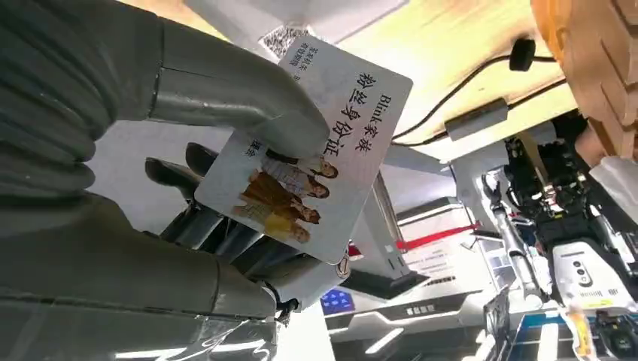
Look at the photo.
Please compute the straight-line distance between point x=493, y=190 and point x=498, y=98. Answer in metres. Return JSON.
=> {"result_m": 1.89}
camera to point x=493, y=190 distance pls
Answer in metres. Return JSON.
=> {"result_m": 2.03}
Camera-to-point x=589, y=278 range (metres)? Return JSON.
=> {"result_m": 1.58}
What's the range from the camera to point x=498, y=98 (metres)? Return JSON.
=> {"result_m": 0.37}
